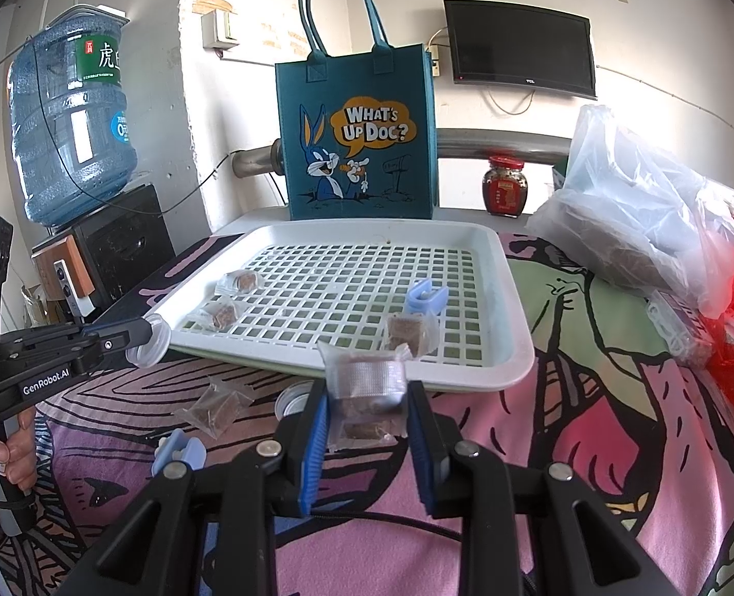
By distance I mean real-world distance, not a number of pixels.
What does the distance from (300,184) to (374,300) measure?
0.340 meters

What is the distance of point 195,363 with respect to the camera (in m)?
0.238

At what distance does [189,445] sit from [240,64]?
2.524ft

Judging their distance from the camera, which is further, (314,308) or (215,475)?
(314,308)

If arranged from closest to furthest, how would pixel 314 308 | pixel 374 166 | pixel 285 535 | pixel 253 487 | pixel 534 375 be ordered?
pixel 253 487 → pixel 285 535 → pixel 534 375 → pixel 314 308 → pixel 374 166

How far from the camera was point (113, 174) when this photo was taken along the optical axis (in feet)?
1.249

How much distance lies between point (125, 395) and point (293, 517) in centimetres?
23.6

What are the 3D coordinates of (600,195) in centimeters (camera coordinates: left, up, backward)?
(-30.0, 13.5, -30.9)

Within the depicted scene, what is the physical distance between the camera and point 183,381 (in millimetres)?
218

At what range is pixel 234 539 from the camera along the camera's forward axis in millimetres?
44

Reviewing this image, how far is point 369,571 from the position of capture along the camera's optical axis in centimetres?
10.3

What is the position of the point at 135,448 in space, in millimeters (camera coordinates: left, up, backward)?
(165, -105, -160)

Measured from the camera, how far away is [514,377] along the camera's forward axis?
0.511 ft

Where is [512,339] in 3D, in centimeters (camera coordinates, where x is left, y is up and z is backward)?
(-9.1, -2.5, -18.3)

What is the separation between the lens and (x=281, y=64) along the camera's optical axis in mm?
402

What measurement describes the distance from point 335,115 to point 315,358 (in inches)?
17.20

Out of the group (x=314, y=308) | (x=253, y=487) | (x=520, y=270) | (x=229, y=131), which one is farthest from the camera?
(x=229, y=131)

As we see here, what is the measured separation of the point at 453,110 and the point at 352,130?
1.167 meters

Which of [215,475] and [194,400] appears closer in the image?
[215,475]

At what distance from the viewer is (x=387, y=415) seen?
0.112 meters

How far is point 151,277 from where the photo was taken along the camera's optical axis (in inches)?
15.78

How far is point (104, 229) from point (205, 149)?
0.251 meters

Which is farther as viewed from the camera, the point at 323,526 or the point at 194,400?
the point at 194,400
